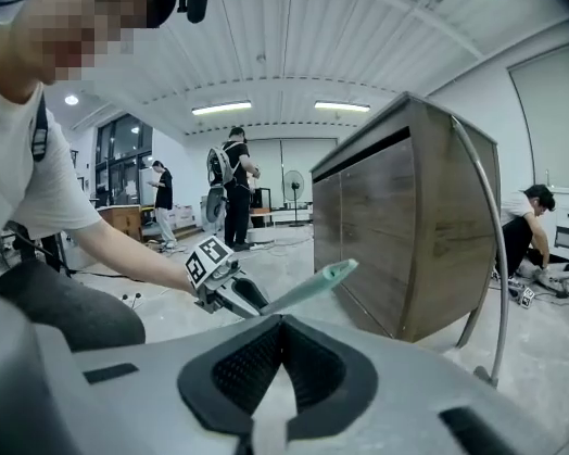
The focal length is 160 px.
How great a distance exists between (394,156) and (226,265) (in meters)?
0.445

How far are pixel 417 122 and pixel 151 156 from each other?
23.272 ft

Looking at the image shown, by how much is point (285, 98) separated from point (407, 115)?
393.8 cm

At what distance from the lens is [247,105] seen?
280.8 centimetres

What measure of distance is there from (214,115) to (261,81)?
169.0 centimetres

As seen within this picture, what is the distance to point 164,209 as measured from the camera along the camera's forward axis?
95.39 inches

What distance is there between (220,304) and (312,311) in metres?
0.630

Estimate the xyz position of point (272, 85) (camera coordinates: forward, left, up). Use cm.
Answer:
(251.9, 21.8, 265.4)

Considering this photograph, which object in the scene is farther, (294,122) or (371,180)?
(294,122)

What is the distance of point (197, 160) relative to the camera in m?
4.472

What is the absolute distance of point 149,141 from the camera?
4.521 meters

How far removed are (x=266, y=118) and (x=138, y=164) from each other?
4893 millimetres

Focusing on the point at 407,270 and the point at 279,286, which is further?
the point at 279,286

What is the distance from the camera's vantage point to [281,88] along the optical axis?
2552 mm

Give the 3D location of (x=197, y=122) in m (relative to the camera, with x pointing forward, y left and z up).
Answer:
(3.659, 2.308, 2.837)

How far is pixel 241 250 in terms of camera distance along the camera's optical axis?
6.838ft

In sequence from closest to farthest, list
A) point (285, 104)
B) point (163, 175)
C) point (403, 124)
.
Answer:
1. point (403, 124)
2. point (163, 175)
3. point (285, 104)

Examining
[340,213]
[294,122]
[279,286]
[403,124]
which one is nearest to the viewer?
[403,124]

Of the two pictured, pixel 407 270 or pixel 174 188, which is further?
pixel 174 188

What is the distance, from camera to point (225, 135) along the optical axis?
4.433m

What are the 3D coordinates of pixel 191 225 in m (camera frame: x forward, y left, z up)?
(4.399, 2.706, 0.080)

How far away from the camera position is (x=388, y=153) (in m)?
0.339

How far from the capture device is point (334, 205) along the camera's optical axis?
696 millimetres
